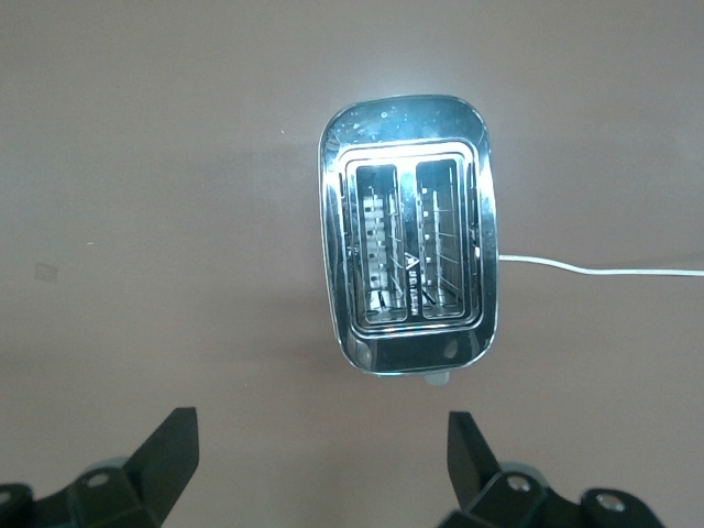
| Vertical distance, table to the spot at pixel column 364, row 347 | 0.183 m |
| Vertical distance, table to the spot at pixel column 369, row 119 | 0.182 m |
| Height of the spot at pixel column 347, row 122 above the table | 0.181 m |
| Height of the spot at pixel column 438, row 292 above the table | 0.112 m |
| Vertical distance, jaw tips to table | 0.404 m |
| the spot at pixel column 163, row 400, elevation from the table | 0.000 m |
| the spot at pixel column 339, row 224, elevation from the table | 0.181 m |
